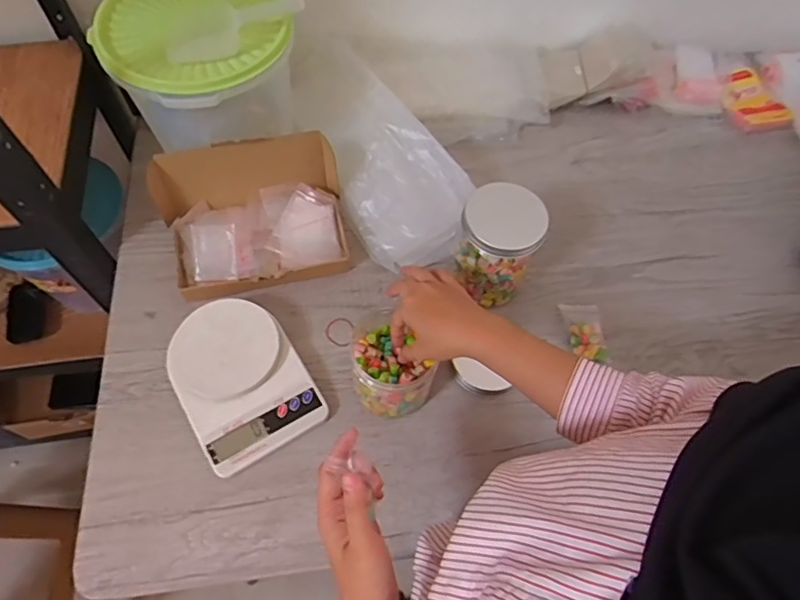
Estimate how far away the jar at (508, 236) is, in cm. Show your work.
Opposite edges: (528, 188), (469, 294)
Actual span ≈ 13.7 cm
Span in the image = √((528 − 469)² + (294 − 188)²) = 121 px
Focal length ≈ 540 px
Distance from the camera = focal length × actual span / span in the image = 540 × 13.7 / 121 = 61.1 cm
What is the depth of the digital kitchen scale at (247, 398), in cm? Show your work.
Opposite edges: (194, 311), (277, 449)
Actual span ≈ 17.4 cm
Span in the image = √((277 − 194)² + (449 − 311)²) = 161 px
Distance from the camera = focal length × actual span / span in the image = 540 × 17.4 / 161 = 58.4 cm
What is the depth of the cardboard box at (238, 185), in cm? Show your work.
Opposite edges: (150, 194), (336, 164)
Actual span ≈ 22.8 cm
Span in the image = √((336 − 150)² + (194 − 164)²) = 188 px
Distance from the camera = focal length × actual span / span in the image = 540 × 22.8 / 188 = 65.5 cm
